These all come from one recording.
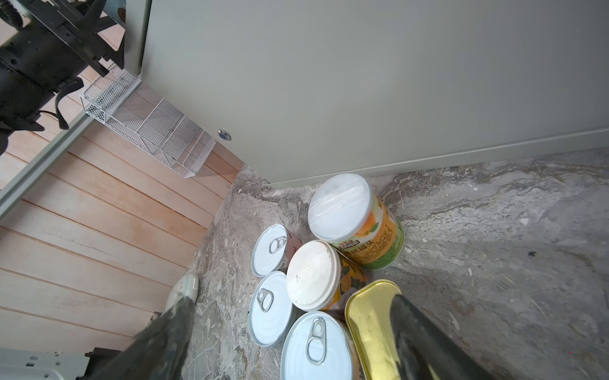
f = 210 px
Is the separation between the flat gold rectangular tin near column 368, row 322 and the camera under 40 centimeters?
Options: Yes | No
Yes
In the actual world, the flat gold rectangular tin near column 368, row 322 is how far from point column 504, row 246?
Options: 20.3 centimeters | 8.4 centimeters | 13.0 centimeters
13.0 centimeters
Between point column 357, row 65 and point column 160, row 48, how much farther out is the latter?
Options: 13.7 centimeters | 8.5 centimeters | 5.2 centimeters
8.5 centimeters
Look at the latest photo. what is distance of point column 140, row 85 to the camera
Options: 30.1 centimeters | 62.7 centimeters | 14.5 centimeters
62.7 centimeters
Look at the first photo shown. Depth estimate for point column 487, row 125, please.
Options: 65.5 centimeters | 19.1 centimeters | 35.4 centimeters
19.1 centimeters
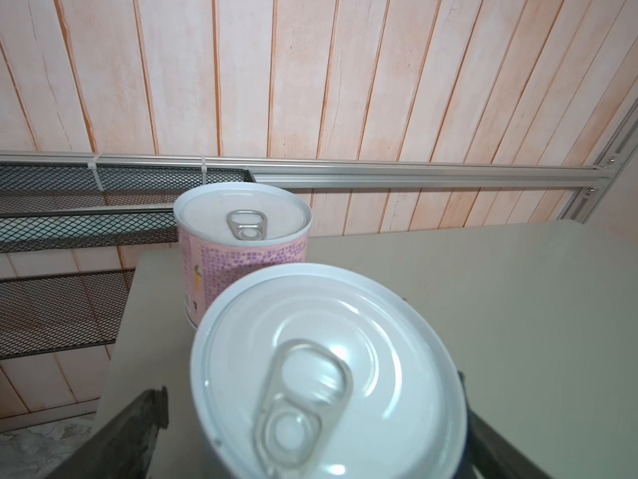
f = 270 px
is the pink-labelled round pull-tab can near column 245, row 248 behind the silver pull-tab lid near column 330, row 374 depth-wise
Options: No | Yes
Yes
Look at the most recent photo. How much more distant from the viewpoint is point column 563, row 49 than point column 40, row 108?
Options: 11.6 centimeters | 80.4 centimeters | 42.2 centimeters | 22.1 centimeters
22.1 centimeters
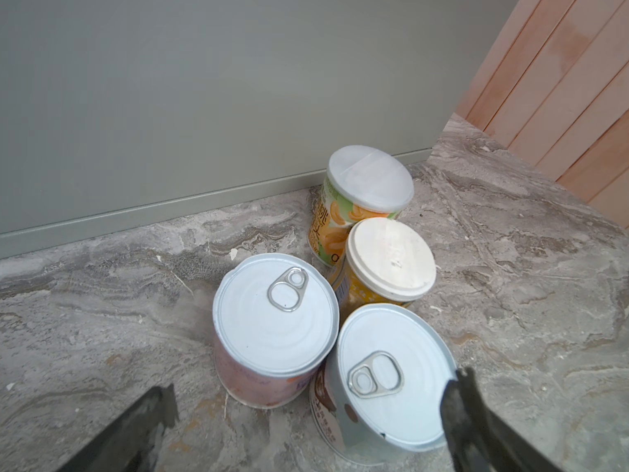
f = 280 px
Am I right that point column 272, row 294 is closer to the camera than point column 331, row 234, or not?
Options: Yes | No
Yes
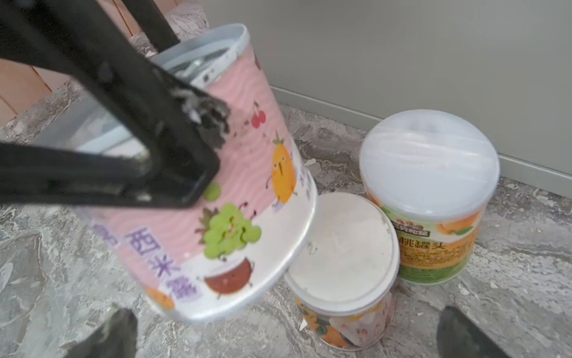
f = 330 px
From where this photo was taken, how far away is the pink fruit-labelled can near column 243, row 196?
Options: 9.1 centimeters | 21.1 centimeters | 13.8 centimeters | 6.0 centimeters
9.1 centimeters
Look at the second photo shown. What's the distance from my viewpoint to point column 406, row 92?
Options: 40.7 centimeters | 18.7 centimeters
40.7 centimeters
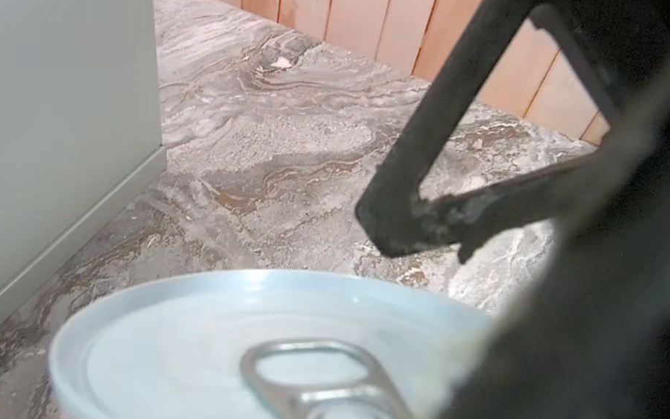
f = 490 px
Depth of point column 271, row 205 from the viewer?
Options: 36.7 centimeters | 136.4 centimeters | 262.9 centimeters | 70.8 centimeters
36.7 centimeters
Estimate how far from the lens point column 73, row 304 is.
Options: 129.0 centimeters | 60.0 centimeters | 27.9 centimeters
27.9 centimeters
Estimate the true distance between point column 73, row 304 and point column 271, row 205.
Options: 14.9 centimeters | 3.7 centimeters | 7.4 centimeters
14.9 centimeters
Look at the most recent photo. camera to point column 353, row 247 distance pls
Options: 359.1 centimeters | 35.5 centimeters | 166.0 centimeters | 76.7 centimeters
35.5 centimeters
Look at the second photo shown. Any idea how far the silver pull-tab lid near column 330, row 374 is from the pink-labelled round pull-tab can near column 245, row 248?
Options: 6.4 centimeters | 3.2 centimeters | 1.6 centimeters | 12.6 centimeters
6.4 centimeters
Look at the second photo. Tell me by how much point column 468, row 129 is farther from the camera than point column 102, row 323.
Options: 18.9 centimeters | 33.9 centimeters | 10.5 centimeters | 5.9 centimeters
10.5 centimeters
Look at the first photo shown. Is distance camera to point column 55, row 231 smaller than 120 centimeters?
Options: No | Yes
Yes
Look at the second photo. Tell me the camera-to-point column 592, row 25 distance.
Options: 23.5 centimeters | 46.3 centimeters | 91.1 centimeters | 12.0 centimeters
46.3 centimeters
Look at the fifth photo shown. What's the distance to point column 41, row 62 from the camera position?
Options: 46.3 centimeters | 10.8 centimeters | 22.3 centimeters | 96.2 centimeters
22.3 centimeters
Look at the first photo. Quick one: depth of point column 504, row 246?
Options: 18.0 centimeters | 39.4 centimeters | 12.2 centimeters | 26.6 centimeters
18.0 centimeters
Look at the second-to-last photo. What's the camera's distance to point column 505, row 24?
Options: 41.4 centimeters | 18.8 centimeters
18.8 centimeters
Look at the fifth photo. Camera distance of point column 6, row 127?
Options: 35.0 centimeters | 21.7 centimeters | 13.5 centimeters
21.7 centimeters
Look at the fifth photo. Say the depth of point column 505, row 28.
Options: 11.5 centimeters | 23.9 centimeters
11.5 centimeters
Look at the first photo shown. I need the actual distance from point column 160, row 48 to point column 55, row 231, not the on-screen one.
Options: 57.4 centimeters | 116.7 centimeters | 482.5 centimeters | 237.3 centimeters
57.4 centimeters
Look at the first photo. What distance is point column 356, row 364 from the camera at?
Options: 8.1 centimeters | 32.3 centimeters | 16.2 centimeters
16.2 centimeters
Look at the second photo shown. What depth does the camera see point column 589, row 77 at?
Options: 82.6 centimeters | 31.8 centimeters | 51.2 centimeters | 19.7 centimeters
51.2 centimeters
